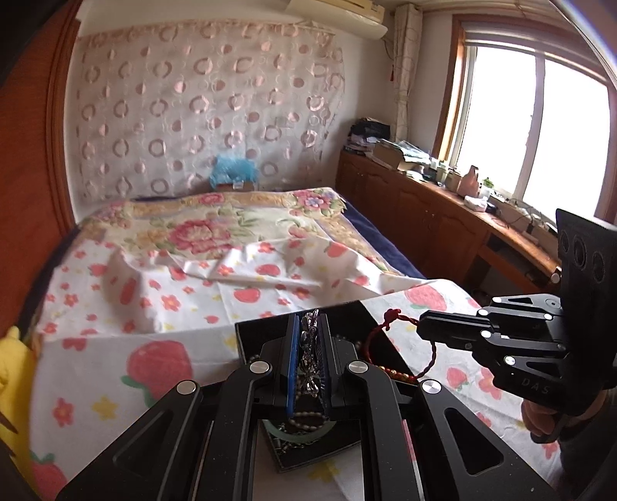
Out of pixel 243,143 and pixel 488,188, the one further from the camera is pixel 243,143.
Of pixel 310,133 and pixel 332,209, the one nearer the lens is pixel 332,209.
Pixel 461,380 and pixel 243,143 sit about 199cm from each other.
